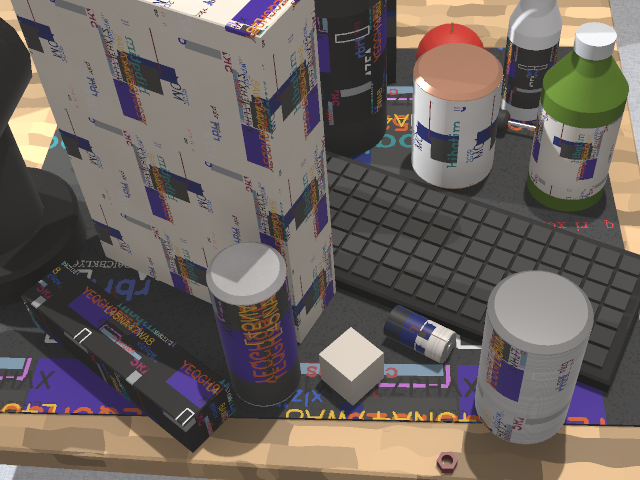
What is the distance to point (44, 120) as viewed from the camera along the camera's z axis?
907mm

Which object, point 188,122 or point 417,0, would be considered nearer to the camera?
point 188,122

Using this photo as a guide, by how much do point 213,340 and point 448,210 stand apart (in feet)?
0.744

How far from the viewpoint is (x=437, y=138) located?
763 mm

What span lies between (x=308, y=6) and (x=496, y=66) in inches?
10.56

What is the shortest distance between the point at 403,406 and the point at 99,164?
0.289 m

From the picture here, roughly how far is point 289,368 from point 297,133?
0.585 feet

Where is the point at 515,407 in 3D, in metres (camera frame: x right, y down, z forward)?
(0.131, 0.112, 0.603)

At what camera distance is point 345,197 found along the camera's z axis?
2.578 feet

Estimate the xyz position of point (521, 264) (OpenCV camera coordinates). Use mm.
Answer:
(162, 20, 726)

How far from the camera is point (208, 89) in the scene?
21.35 inches

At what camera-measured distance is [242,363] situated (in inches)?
24.76

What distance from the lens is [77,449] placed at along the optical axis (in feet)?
2.174

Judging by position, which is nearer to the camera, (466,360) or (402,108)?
(466,360)

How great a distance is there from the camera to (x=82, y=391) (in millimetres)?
692

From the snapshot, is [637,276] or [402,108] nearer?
[637,276]

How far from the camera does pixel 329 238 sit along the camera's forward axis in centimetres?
68.4
